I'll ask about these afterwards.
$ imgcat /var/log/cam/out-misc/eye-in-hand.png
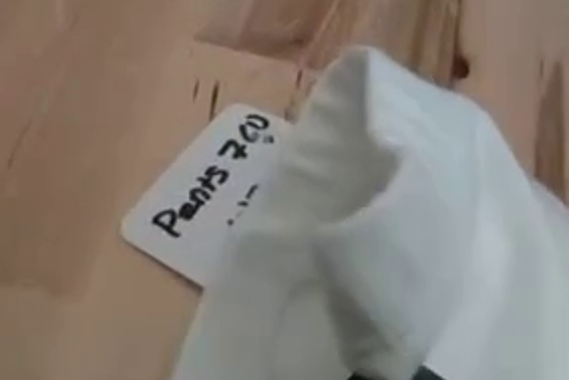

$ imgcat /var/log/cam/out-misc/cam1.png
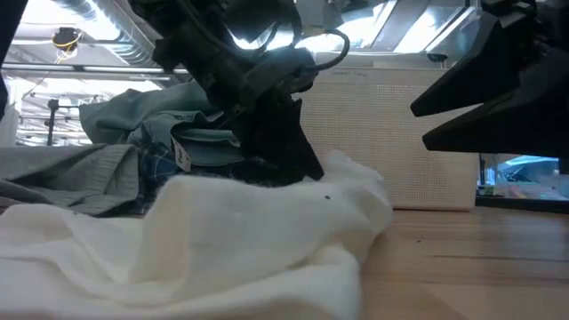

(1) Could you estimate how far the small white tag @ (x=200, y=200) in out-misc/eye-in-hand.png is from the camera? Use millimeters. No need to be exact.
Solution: Looks like 166 millimetres.
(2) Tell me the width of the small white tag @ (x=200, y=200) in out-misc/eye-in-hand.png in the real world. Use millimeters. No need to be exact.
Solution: 22 millimetres or so.
